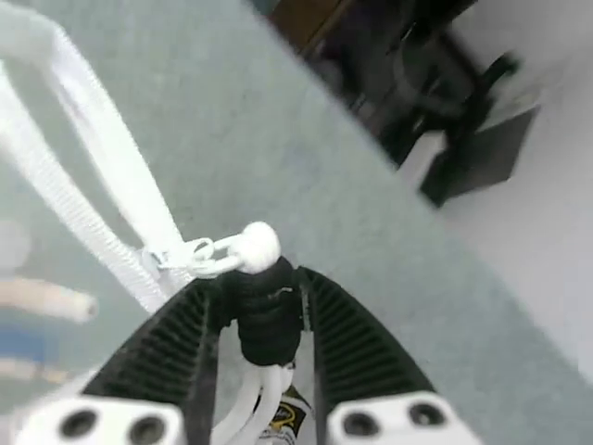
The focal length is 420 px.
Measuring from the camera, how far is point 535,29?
1385 millimetres

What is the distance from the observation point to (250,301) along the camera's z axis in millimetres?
119

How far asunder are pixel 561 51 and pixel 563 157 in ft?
1.791

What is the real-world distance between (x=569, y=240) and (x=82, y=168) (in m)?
0.873

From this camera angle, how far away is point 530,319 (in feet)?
1.473

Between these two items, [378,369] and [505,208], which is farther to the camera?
[505,208]

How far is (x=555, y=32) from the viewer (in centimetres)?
133.6

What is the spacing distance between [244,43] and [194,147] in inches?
4.35

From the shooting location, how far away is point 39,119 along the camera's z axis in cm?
28.5

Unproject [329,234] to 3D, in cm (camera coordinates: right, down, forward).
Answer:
(3.3, 1.4, 36.3)

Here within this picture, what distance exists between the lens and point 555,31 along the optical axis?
1.335 meters

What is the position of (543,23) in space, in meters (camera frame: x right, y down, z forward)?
(0.811, -0.626, 1.356)

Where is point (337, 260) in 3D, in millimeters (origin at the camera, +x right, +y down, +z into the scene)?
(39, 37, 360)

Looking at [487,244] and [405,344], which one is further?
[487,244]

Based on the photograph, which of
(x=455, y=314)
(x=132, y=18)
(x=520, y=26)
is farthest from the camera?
(x=520, y=26)

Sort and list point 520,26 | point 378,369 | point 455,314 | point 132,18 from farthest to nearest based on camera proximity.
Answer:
1. point 520,26
2. point 455,314
3. point 132,18
4. point 378,369

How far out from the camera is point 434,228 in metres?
0.416

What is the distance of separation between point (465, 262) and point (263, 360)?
344mm

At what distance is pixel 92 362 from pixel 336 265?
0.639 ft

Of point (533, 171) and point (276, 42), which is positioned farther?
point (533, 171)

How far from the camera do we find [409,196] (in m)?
0.411

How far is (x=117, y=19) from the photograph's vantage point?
1.057ft

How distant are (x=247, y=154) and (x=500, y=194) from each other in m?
0.922
